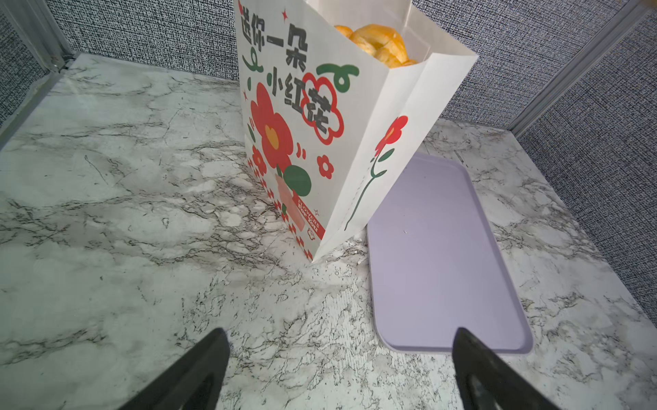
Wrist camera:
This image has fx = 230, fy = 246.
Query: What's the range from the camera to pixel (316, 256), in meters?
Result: 0.33m.
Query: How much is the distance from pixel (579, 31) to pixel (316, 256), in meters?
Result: 0.84m.
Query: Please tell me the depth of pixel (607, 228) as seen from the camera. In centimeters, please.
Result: 58cm.
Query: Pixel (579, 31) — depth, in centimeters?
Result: 58cm.
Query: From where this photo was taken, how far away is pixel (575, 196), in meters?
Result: 0.64m.
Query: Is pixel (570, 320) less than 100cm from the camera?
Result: Yes.
